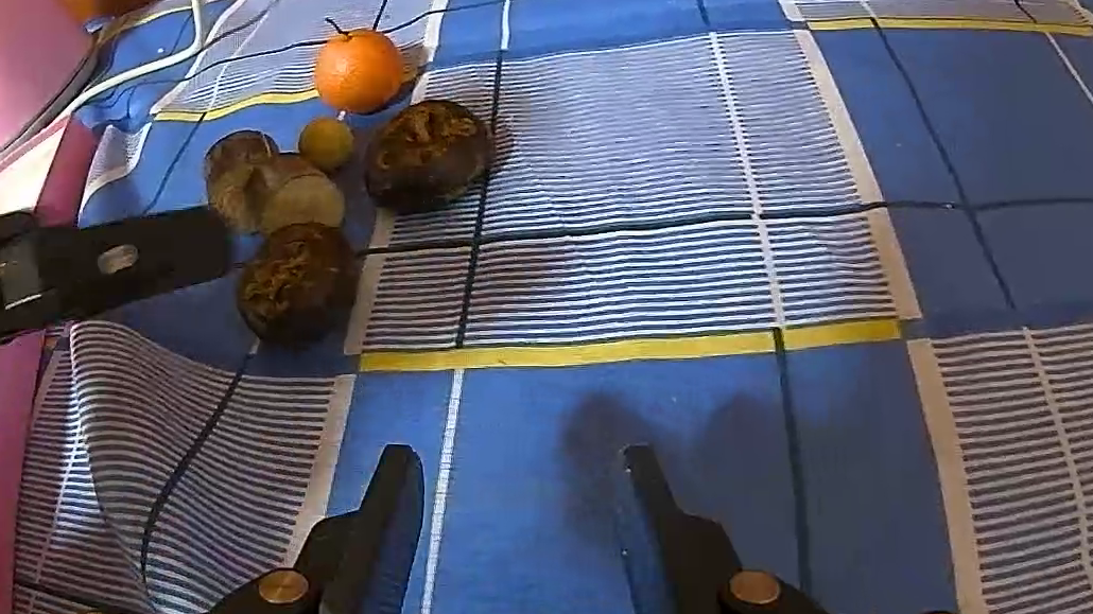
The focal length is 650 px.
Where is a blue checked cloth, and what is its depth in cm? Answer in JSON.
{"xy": [957, 221], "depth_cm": 17.7}
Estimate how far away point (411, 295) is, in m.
0.213
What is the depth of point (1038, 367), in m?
0.141
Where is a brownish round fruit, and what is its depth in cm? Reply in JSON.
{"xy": [427, 154], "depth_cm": 22.2}
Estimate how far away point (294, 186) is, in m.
0.222
